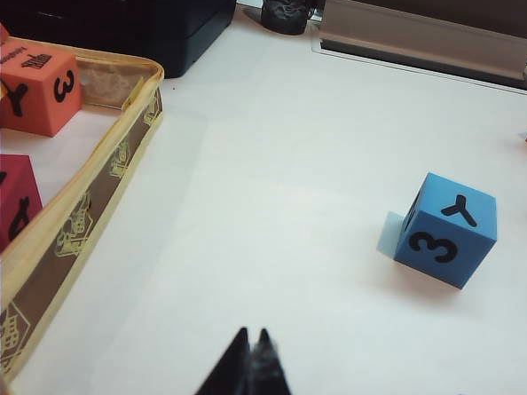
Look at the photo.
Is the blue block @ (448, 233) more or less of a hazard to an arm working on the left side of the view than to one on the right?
less
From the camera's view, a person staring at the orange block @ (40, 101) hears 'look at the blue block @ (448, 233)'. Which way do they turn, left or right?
right
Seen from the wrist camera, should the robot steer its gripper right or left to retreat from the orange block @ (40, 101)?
right
